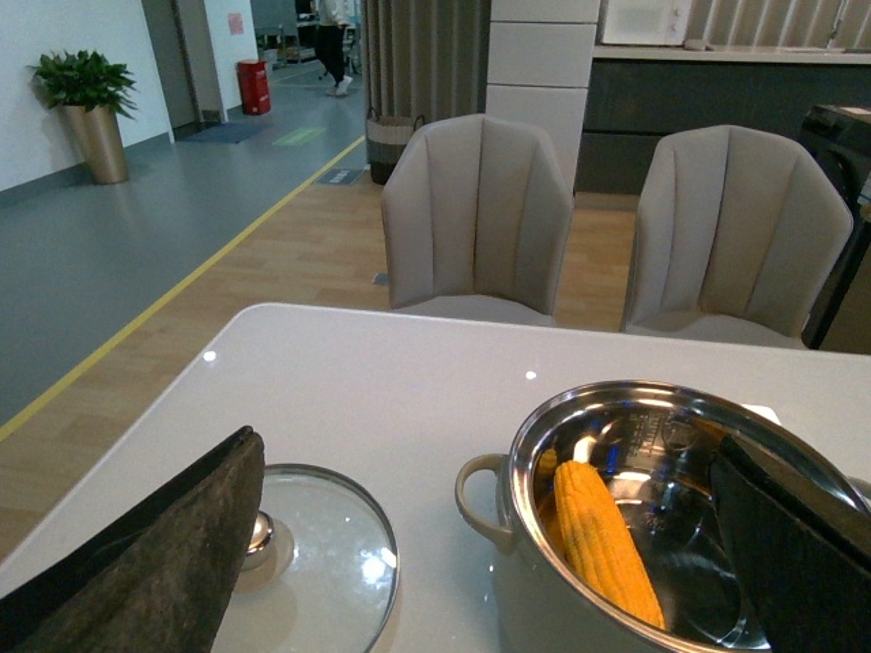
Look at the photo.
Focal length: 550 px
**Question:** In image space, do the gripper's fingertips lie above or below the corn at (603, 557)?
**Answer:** above

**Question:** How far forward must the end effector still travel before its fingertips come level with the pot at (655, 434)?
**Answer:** 27.1 centimeters

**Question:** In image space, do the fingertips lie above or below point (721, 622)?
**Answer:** above

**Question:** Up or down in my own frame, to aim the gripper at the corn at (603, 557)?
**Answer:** down

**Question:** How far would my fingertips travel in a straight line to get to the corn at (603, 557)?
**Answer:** 29.6 centimeters

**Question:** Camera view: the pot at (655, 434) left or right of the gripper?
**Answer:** right

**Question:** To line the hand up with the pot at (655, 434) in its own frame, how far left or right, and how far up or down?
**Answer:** 17.5 centimeters to the right and 22.7 centimeters down

